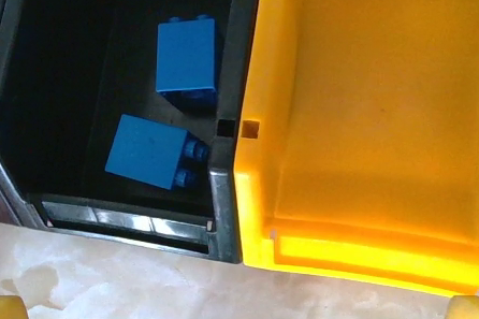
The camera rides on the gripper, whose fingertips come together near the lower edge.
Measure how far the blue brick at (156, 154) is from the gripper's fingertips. 5.3 in.
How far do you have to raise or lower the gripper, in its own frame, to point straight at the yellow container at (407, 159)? Down: 1.0 in.
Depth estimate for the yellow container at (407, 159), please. 8.7 in.
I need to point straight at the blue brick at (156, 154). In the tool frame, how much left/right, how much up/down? Left: 1.6 in, down: 0.8 in.
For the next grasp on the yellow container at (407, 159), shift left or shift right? Right.
